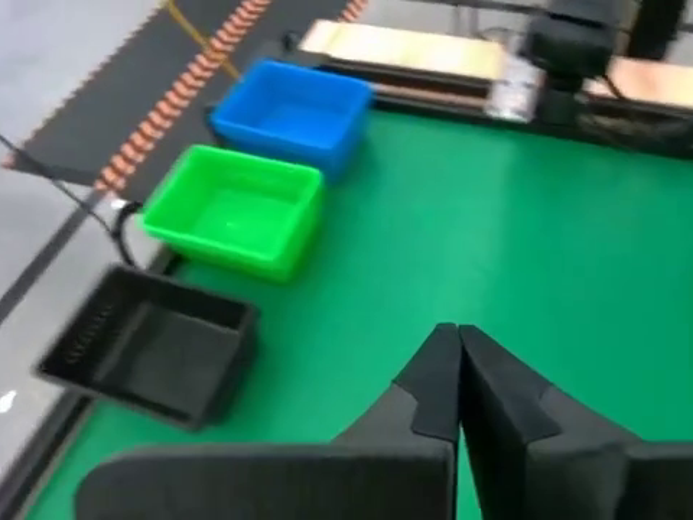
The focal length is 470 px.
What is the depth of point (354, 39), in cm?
71.0
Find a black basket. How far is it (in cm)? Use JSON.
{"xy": [152, 347], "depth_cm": 45.4}
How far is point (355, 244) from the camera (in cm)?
51.2
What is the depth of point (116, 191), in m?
1.73
